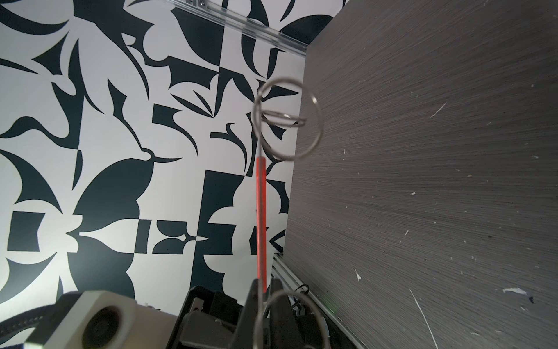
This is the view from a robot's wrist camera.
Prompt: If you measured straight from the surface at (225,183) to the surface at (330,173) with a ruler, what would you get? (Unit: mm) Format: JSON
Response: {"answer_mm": 352}

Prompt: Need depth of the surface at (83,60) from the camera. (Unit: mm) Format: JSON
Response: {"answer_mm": 537}

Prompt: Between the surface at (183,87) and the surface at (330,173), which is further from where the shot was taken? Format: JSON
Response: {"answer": "surface at (183,87)"}

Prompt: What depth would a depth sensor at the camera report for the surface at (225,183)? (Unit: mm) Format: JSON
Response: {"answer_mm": 674}

